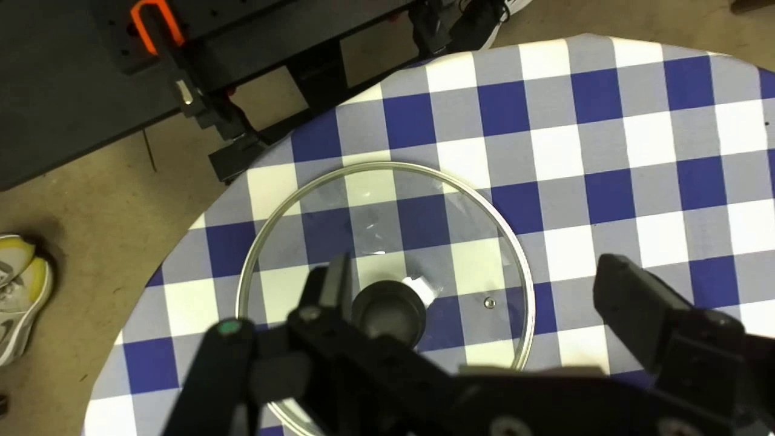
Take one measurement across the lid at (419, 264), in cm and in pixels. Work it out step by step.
Real span ≈ 23.4 cm
Edges: (263, 225), (533, 293)
Apparent span = √((533 − 263)² + (293 − 225)²) = 278 px
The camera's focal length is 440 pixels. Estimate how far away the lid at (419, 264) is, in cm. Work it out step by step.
Depth = focal length × real span / apparent span = 440 × 23.4 / 278 = 37.0 cm
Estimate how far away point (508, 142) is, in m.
0.38
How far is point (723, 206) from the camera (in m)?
0.38
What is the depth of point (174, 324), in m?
0.38
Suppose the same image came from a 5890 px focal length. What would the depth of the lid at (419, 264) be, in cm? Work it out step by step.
Depth = focal length × real span / apparent span = 5890 × 23.4 / 278 = 495.8 cm
